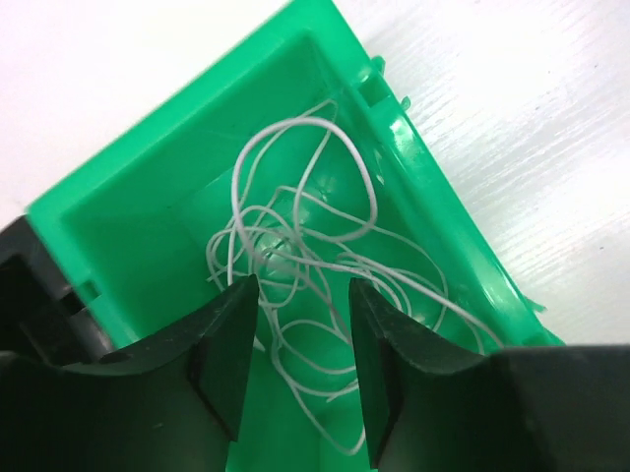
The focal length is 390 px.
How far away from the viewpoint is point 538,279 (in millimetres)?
181

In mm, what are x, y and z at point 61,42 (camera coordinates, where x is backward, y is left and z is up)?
(-197, 132, 103)

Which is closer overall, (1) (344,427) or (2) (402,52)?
(2) (402,52)

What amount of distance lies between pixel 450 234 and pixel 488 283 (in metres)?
0.019

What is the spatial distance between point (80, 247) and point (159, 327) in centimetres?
5.8

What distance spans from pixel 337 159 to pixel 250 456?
0.130 meters

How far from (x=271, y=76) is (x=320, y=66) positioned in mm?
17

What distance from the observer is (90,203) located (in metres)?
0.131

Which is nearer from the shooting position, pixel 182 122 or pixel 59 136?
pixel 182 122

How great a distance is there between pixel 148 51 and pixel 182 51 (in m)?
0.018

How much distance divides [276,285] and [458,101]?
0.122m

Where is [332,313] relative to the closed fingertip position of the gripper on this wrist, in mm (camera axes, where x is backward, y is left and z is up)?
(-43, -13, -20)

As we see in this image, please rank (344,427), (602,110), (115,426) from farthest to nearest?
(344,427) → (602,110) → (115,426)

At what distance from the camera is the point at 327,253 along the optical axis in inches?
7.43

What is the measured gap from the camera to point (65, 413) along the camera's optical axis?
0.050 metres

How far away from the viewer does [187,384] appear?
88 mm

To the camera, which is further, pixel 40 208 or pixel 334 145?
pixel 334 145

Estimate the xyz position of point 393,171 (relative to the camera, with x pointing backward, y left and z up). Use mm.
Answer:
(-125, -25, 23)

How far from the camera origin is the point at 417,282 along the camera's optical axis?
0.607ft

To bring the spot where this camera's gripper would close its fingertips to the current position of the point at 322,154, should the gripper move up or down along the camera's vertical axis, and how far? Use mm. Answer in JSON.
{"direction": "up", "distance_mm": 57}

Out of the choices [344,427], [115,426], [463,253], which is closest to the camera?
[115,426]

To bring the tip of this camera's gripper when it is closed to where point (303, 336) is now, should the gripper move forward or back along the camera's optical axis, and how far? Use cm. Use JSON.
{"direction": "forward", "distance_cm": 4.9}

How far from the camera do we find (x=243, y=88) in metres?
0.120

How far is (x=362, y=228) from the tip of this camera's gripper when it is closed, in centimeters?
4.8

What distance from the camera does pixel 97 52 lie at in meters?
0.195

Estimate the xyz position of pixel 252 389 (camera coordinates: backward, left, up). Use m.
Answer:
(-0.173, 0.029, -0.067)

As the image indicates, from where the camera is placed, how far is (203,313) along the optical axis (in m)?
0.111
